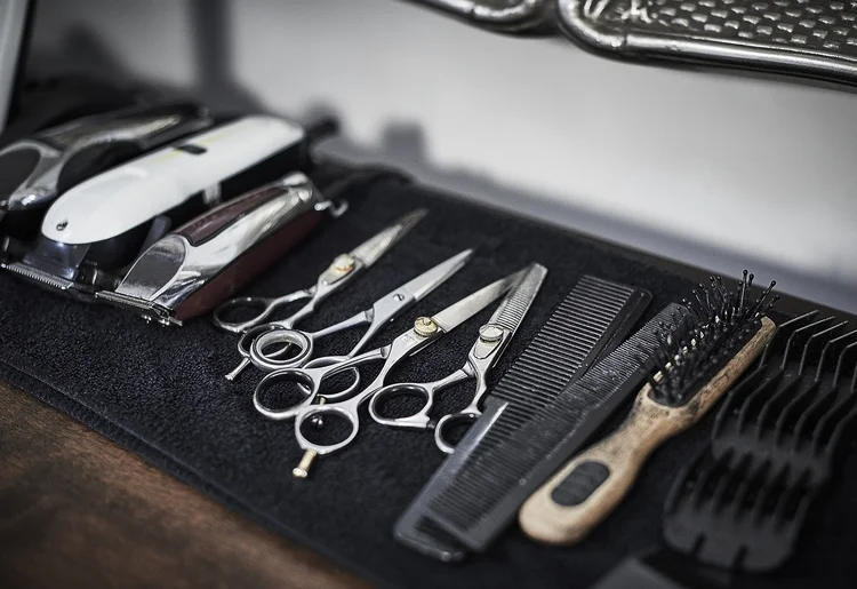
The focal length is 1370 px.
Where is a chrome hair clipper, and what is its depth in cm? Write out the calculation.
Position in the image: (221, 252)
Edges: (125, 307), (319, 192)
Apparent span = √((319 − 125)² + (307 − 192)²) = 226 px
Real span ≈ 12.3 cm
Depth = focal length × real span ÷ apparent span = 1370 × 12.3 ÷ 226 = 74.6 cm
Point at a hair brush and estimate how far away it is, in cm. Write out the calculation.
Position in the image: (656, 407)
Edges: (539, 540), (773, 281)
Apparent span = √((773 − 539)² + (540 − 281)²) = 349 px
Real span ≈ 16.8 cm
Depth = focal length × real span ÷ apparent span = 1370 × 16.8 ÷ 349 = 65.9 cm
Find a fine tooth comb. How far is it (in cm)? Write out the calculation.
Position in the image: (529, 392)
Edges: (403, 543), (618, 285)
Apparent span = √((618 − 403)² + (543 − 285)²) = 336 px
Real span ≈ 17.1 cm
Depth = focal length × real span ÷ apparent span = 1370 × 17.1 ÷ 336 = 69.7 cm
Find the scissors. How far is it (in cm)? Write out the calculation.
Position in the image: (385, 355)
Edges: (269, 416), (520, 275)
Apparent span = √((520 − 269)² + (416 − 275)²) = 288 px
Real span ≈ 15.1 cm
Depth = focal length × real span ÷ apparent span = 1370 × 15.1 ÷ 288 = 71.8 cm
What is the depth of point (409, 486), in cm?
64.7
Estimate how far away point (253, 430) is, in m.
0.677
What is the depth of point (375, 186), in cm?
87.4
